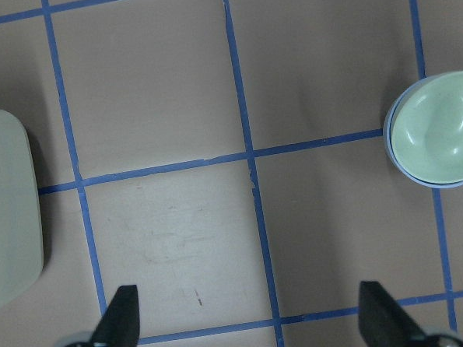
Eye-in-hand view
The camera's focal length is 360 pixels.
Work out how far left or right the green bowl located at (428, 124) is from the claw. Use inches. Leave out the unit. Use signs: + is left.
-9.2
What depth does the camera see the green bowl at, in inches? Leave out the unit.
16.9
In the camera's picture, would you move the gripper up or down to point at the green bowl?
up
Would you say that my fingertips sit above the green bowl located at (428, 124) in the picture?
no
